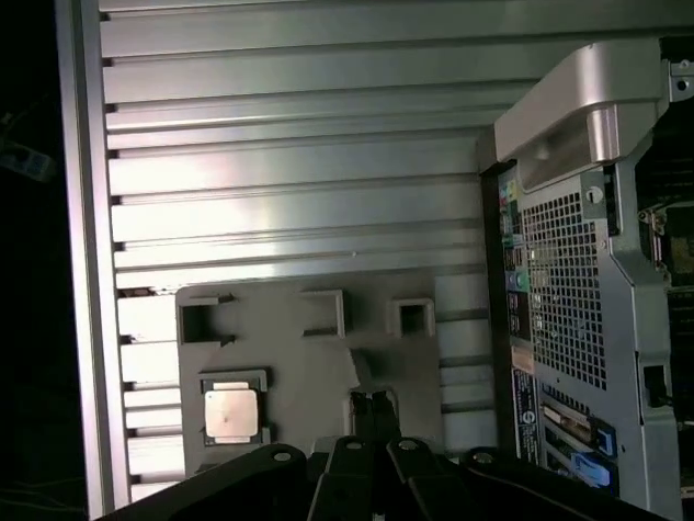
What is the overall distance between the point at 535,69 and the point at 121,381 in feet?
1.462

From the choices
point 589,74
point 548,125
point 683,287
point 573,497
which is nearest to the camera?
point 573,497

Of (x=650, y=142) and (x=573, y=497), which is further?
(x=650, y=142)

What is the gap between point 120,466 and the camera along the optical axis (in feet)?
1.185

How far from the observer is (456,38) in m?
0.377

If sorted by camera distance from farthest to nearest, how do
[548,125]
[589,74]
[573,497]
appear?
[548,125] → [589,74] → [573,497]

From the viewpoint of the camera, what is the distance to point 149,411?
364 millimetres

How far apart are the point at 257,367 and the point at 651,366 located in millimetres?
272

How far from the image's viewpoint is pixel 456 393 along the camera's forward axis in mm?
370

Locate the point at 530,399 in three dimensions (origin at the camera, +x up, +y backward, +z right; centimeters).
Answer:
(-11.5, -35.4, 15.1)

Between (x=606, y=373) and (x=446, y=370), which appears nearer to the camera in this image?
(x=606, y=373)

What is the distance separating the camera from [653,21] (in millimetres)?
378

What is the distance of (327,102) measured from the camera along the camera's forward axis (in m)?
0.375

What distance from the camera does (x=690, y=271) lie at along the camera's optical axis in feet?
1.178

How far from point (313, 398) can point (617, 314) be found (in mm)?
236

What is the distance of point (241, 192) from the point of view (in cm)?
37.2

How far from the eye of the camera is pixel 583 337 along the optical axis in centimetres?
25.3

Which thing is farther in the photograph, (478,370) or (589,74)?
(478,370)

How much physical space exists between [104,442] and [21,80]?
1.266 meters

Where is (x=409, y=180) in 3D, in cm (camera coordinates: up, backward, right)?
(6.9, -37.4, 5.3)

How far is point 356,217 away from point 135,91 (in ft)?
0.718

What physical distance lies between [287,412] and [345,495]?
0.954 ft

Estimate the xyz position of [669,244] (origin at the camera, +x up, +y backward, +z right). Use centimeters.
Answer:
(1.4, -35.9, 26.8)
